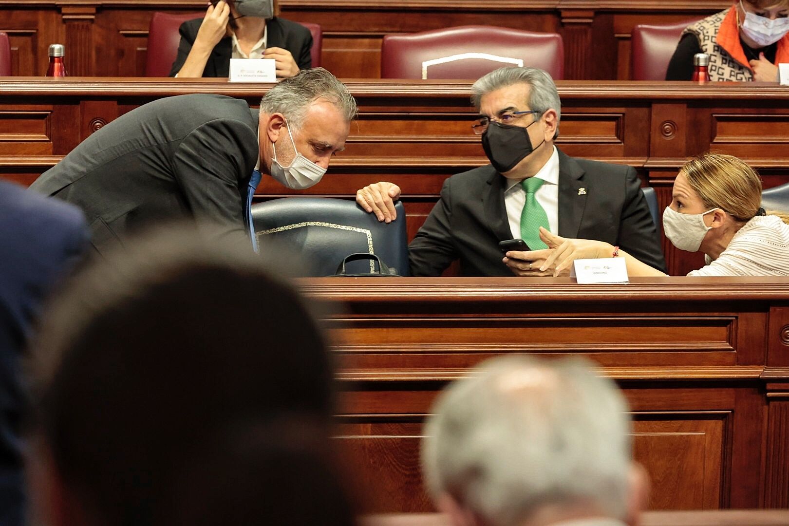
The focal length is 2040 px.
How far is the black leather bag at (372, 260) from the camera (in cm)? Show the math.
Edge pixels: (334, 276), (399, 276)
Real size: about 15.9 cm
Apparent size = 399 - 334 = 65 px
Distance from the camera = focal length * real size / apparent size = 2040 * 15.9 / 65 = 499.0 cm
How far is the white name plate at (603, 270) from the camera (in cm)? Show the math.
Edge pixels: (571, 272), (627, 270)
Real size: about 11.6 cm
Apparent size = sqrt((627 - 571)^2 + (272 - 270)^2) = 56 px
Distance from the camera = focal length * real size / apparent size = 2040 * 11.6 / 56 = 422.6 cm
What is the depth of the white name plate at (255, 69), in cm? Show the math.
Edge pixels: (229, 70), (276, 70)
Real size: about 15.6 cm
Apparent size = 276 - 229 = 47 px
Distance from the camera = focal length * real size / apparent size = 2040 * 15.6 / 47 = 677.1 cm
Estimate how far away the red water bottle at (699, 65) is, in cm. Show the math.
Edge pixels: (702, 53), (700, 82)
Real size: about 10.4 cm
Apparent size = sqrt((702 - 700)^2 + (82 - 53)^2) = 29 px
Distance from the camera = focal length * real size / apparent size = 2040 * 10.4 / 29 = 731.6 cm
